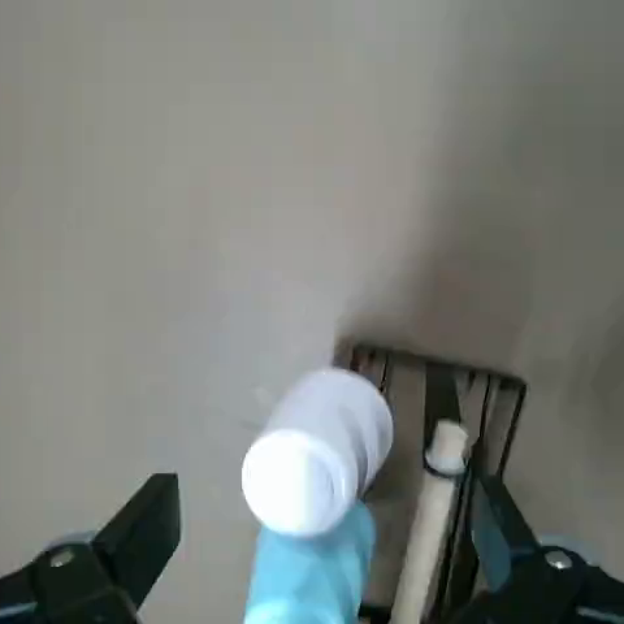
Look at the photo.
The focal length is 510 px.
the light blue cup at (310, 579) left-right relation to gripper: left
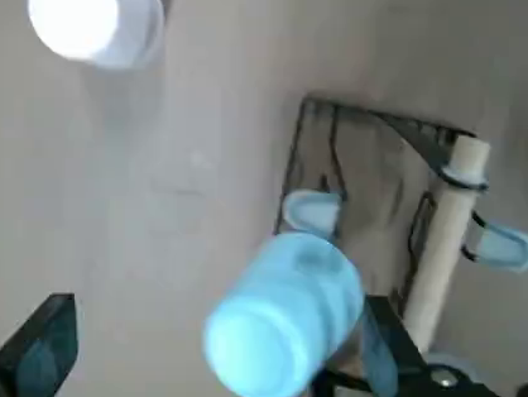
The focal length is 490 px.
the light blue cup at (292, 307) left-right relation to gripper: right
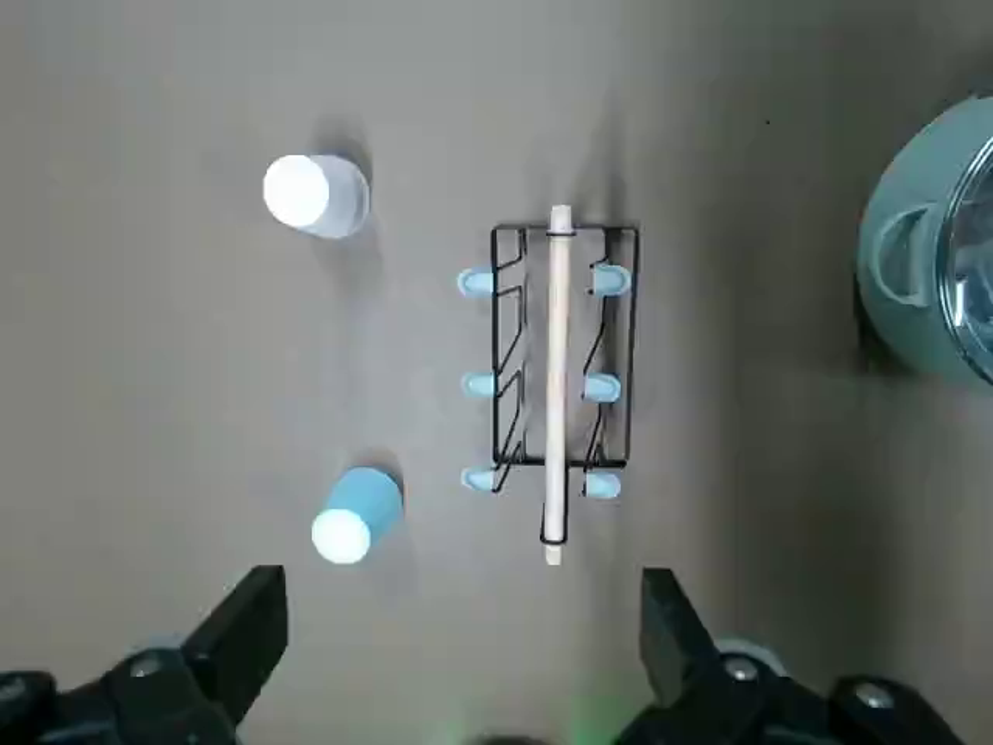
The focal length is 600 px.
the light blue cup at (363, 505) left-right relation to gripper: left
